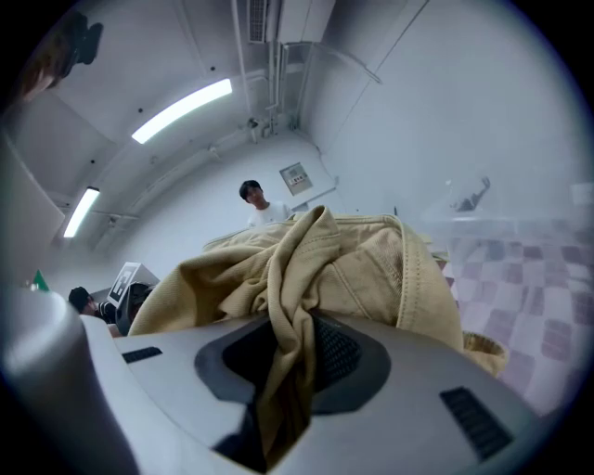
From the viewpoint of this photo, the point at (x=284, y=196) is 2.50 m away.
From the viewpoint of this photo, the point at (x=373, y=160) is 1.56 m away.
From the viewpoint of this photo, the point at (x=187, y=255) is 2.29 m away.
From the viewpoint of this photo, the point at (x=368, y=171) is 1.74 m away.
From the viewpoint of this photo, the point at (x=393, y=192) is 1.55 m away.
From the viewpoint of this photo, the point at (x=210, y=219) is 2.32 m away.
